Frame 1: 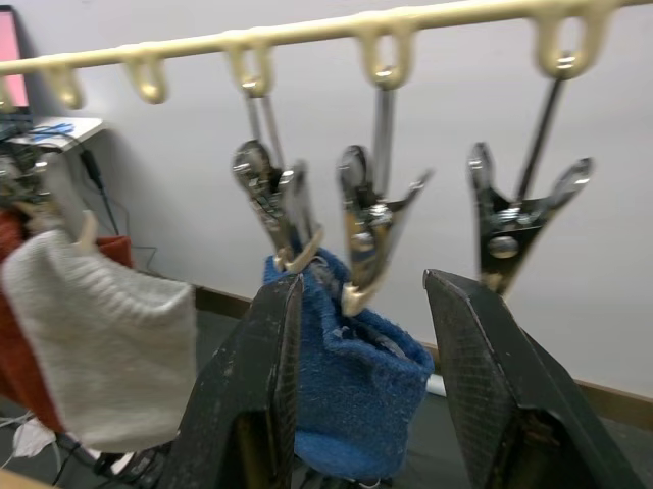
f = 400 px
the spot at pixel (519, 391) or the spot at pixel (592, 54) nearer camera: The spot at pixel (519, 391)
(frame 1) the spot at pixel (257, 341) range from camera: 0.071m
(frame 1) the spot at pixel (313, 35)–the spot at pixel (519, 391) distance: 0.116m
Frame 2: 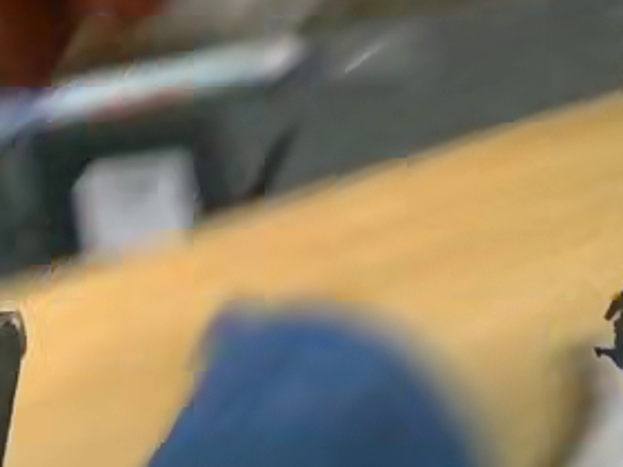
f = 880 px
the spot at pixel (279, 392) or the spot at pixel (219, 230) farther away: The spot at pixel (219, 230)
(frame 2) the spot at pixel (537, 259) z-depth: 0.207m
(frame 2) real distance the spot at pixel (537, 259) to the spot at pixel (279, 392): 0.072m
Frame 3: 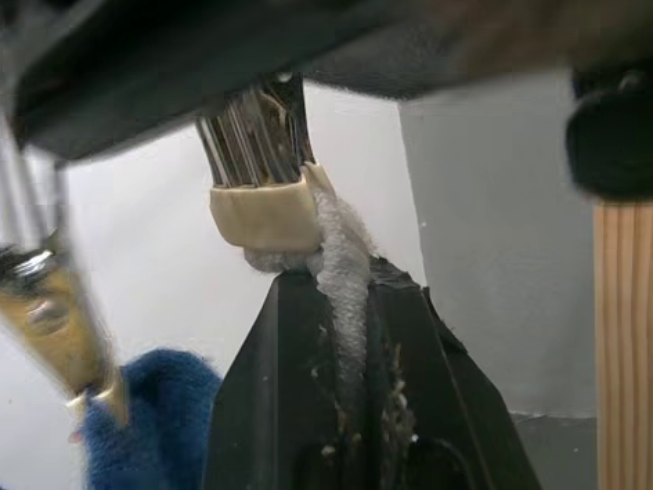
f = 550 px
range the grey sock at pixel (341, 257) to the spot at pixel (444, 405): 0.026m
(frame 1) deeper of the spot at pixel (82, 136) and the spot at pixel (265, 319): The spot at pixel (82, 136)
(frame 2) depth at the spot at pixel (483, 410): 0.183m
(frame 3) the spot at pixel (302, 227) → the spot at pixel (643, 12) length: 0.050m
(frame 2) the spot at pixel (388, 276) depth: 0.201m
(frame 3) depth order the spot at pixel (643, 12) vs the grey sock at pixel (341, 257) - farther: The grey sock at pixel (341, 257)
